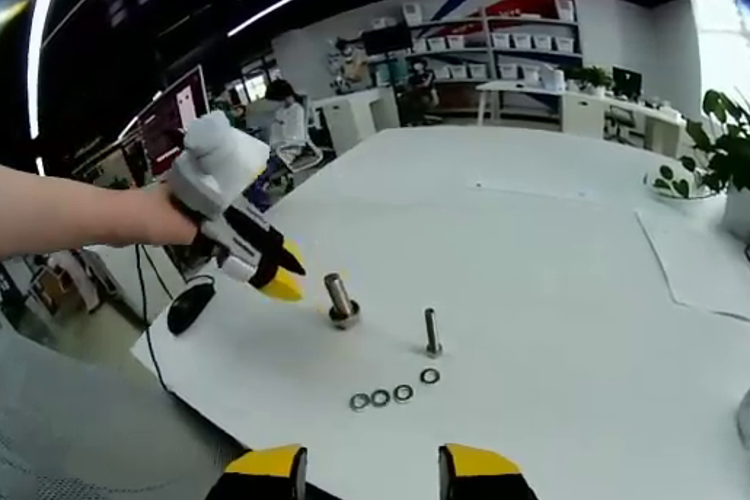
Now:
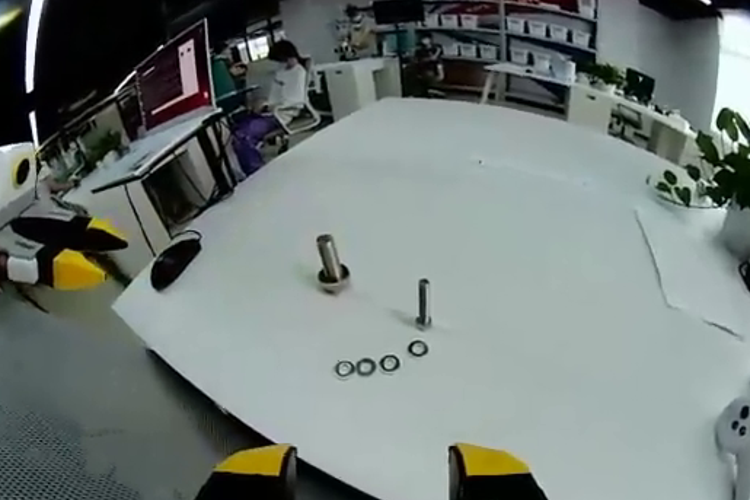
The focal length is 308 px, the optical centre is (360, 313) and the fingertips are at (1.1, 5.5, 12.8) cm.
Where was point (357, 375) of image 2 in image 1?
[372, 407]
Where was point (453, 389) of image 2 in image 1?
[466, 412]
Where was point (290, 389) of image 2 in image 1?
[308, 424]
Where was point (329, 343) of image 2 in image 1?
[343, 377]
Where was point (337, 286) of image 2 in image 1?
[347, 322]
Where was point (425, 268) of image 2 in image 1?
[432, 296]
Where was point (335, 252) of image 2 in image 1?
[343, 290]
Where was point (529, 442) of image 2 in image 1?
[541, 456]
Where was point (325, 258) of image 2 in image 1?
[334, 296]
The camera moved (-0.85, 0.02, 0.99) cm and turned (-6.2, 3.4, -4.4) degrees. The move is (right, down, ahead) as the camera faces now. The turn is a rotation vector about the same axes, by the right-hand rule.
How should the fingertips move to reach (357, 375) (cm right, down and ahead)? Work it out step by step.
Same point in image 1: (372, 407)
Lens distortion: small
Without the rotation = (372, 407) rotated by (6.2, -3.4, 4.4) degrees = (348, 372)
Parallax in x = 348 − 357 = -9 px, too small to triangulate
Estimated depth ≈ 28.5 cm
Right of the camera = (x − centre x) × depth ÷ focal length = (357 − 360) × 28.5 ÷ 308 = -0.3 cm
Down from the camera = (y − centre y) × depth ÷ focal length = (375 − 313) × 28.5 ÷ 308 = 5.7 cm
From the fingertips = (right, down, depth) − fingertips = (-0.3, 5.7, 28.5) − (1.1, 5.5, 12.8) = (-1.4, 0.2, 15.7) cm
Is that point where the fingertips would close? no
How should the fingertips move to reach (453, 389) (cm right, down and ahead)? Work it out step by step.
Same point in image 1: (466, 412)
Lens distortion: too large to triangulate
Estimated depth ≈ 26.0 cm
Right of the camera ≈ 8.3 cm
Down from the camera ≈ 6.8 cm
From the fingertips = (right, down, depth) − fingertips = (8.3, 6.8, 26.0) − (1.1, 5.5, 12.8) = (7.2, 1.3, 13.2) cm
Is that point where the fingertips would close? no
